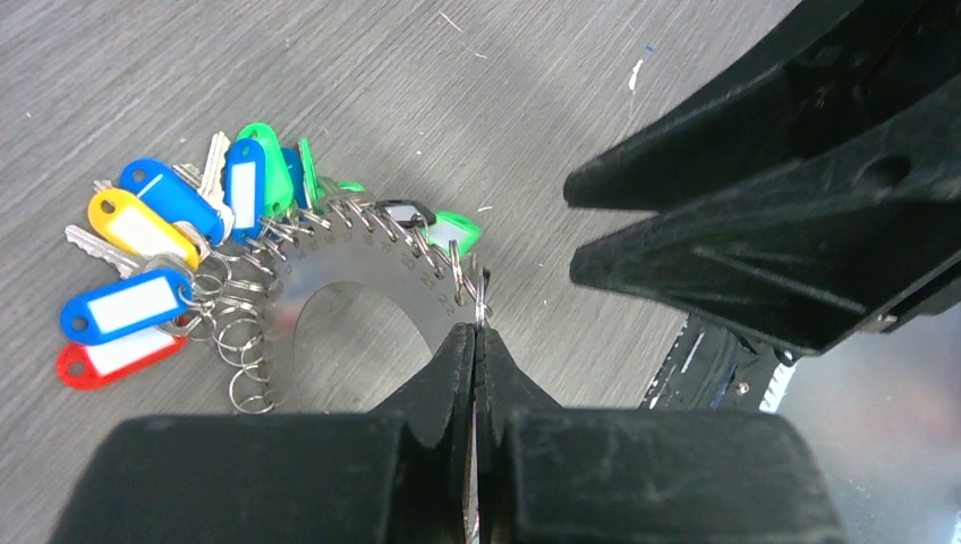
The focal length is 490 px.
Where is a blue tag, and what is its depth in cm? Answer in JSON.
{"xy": [115, 311], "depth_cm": 19.9}
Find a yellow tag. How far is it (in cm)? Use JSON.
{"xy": [128, 223], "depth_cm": 21.0}
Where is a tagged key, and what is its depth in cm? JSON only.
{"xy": [91, 365], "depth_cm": 20.0}
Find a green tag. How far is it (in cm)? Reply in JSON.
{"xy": [278, 192], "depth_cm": 23.1}
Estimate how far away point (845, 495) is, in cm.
44.5
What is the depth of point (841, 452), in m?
0.446
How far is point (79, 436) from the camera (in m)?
0.200
